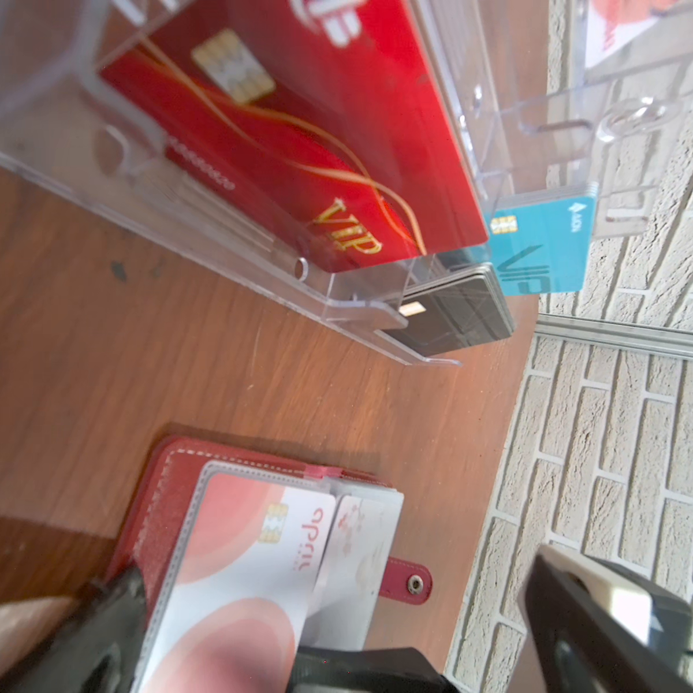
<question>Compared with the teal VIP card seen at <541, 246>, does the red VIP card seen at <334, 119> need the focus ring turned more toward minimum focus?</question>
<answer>yes</answer>
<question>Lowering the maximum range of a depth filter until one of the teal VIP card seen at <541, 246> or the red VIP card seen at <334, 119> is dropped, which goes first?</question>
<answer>the teal VIP card</answer>
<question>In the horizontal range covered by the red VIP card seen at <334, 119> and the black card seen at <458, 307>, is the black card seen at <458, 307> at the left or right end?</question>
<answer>right</answer>
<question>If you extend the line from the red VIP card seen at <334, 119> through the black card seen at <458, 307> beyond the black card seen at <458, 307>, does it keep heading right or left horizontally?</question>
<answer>right</answer>
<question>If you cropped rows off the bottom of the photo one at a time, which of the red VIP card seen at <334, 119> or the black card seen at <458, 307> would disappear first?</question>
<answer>the black card</answer>
